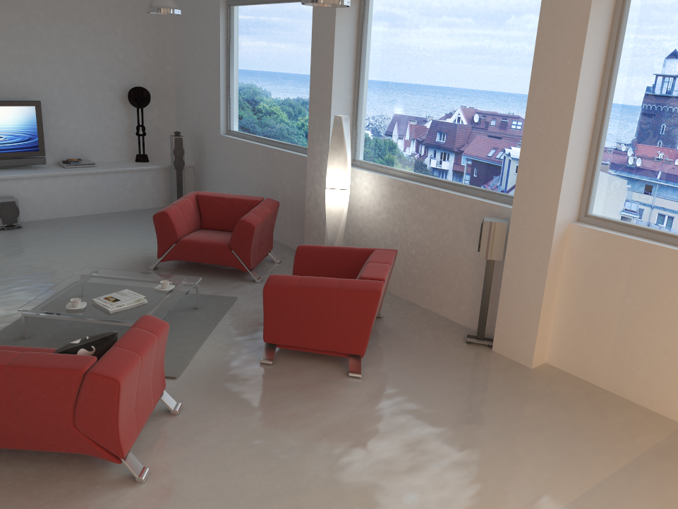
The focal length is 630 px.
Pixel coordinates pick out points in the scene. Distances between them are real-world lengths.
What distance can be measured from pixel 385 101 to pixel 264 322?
280cm

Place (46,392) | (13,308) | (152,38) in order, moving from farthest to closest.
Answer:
(152,38) > (13,308) > (46,392)

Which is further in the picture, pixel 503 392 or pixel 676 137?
pixel 503 392

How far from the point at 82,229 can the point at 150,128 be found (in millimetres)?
2321

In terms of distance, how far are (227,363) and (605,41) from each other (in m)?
3.68

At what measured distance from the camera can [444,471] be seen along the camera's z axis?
12.3 ft

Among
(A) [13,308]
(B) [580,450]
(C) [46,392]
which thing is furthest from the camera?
(A) [13,308]

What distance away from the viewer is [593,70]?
4.51 meters

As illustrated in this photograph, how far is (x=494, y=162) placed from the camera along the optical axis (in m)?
5.49

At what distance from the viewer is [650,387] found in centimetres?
455

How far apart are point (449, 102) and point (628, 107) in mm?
1697

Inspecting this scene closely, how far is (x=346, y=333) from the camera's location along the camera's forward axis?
482 cm

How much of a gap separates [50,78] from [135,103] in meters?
1.19

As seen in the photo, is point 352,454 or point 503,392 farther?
point 503,392

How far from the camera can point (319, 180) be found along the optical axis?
6960mm

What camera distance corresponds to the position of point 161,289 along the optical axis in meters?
5.48

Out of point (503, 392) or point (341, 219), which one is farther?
point (341, 219)

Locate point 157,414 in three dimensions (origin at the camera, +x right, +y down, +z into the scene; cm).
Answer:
(-121, 107, 416)

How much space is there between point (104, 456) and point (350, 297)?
202 centimetres

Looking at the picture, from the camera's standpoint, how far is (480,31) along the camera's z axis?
5.41 m

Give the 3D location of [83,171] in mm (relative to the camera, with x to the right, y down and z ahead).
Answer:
(-3588, -1169, 8752)

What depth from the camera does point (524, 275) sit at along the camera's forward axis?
5025mm

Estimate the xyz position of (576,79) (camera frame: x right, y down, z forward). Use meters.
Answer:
(1.67, -1.23, 4.45)
